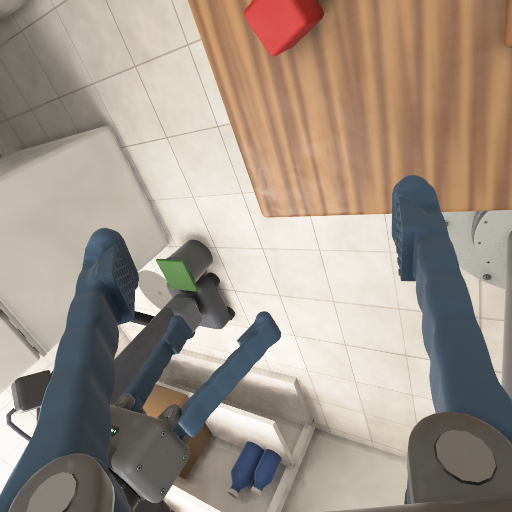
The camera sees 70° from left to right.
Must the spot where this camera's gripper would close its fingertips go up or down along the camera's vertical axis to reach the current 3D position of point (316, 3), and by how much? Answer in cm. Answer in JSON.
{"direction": "up", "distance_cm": 25.3}

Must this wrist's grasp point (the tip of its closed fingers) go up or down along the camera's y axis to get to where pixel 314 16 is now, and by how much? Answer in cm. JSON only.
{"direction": "up", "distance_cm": 23.2}

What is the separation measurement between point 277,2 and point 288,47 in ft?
0.16

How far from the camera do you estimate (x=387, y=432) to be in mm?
2195

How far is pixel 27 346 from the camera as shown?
1488 millimetres

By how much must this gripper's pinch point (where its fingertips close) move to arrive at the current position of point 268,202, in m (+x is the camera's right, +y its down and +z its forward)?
(0.020, -0.075, 0.413)

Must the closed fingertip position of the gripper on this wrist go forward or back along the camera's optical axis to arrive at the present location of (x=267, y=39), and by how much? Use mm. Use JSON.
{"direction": "forward", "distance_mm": 209}

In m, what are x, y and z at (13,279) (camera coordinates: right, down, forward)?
(-0.954, 0.092, 1.436)

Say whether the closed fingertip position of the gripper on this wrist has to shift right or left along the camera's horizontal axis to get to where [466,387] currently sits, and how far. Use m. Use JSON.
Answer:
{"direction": "right", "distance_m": 0.044}

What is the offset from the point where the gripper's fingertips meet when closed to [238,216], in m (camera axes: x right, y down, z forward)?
(-0.083, -0.174, 1.540)

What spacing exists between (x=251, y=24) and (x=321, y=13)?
2.94 inches

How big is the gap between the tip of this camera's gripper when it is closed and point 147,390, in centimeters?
27.5

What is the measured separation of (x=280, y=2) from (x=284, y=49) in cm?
4.6

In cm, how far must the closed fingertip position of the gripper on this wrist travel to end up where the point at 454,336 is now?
10.5

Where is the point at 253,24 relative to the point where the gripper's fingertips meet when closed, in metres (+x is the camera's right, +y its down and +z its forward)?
(-0.003, -0.231, 0.207)

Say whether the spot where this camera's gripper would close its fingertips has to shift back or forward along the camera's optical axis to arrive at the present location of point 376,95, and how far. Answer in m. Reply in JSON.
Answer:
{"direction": "forward", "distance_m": 0.242}

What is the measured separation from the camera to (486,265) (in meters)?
1.12

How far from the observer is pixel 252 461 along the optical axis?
2312 mm

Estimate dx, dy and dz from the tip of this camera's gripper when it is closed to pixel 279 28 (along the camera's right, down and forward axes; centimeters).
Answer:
(2.4, -22.1, 19.7)

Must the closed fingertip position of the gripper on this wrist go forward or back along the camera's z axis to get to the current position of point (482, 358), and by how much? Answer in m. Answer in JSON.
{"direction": "back", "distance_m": 0.094}
